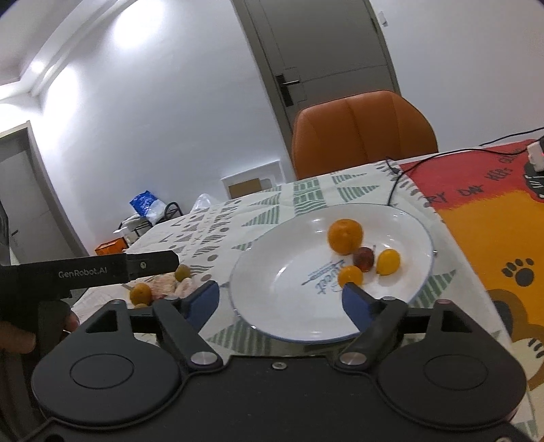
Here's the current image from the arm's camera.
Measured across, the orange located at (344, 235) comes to 4.0 centimetres.
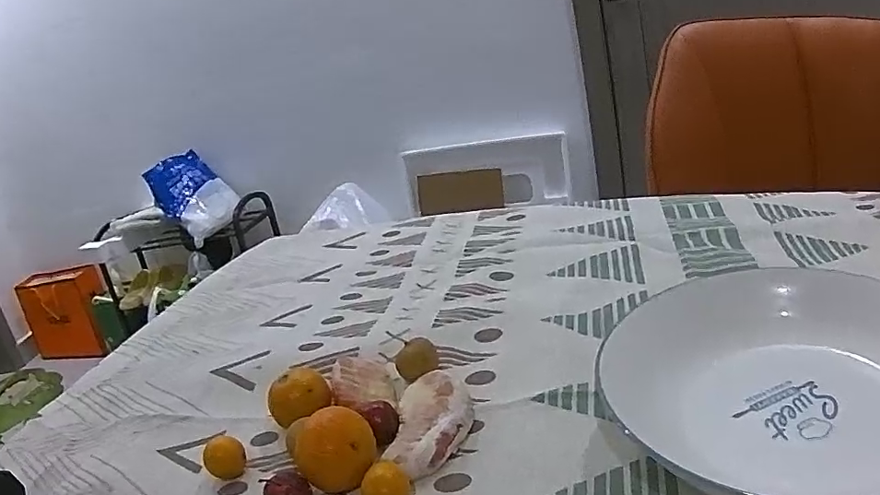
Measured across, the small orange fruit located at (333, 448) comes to 3.9 centimetres.
